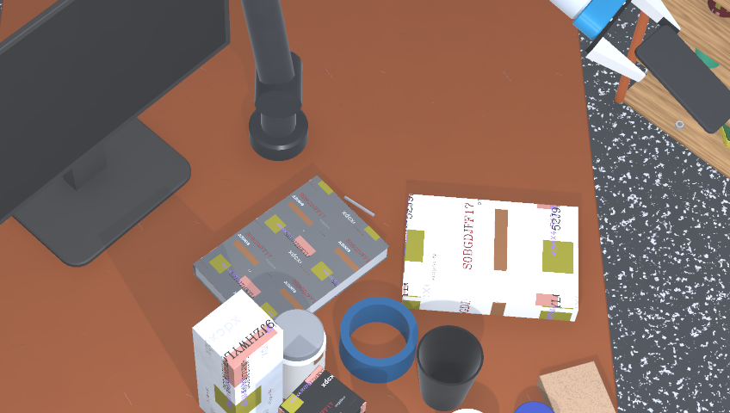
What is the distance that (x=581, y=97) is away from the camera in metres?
2.322

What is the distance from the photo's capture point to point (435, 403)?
204.0 centimetres

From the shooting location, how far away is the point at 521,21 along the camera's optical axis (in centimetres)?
238.8

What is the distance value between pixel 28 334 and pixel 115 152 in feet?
0.937

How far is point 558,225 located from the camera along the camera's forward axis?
2.170 meters

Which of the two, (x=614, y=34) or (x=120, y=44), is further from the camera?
(x=614, y=34)

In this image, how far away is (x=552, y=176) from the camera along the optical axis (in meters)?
2.249

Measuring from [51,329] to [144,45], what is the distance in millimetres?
378

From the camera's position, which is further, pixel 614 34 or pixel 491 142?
pixel 614 34

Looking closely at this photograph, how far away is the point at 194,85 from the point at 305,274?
354mm

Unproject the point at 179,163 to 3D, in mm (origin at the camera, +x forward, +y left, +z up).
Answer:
(2221, 249, 57)

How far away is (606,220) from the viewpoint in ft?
10.792

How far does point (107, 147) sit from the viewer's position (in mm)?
2229

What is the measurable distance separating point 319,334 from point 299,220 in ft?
0.775

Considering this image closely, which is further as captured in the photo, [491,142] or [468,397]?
[491,142]

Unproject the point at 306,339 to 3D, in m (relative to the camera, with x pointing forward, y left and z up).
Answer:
(1.965, 0.069, -0.158)

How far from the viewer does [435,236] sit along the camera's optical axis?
2.153 metres
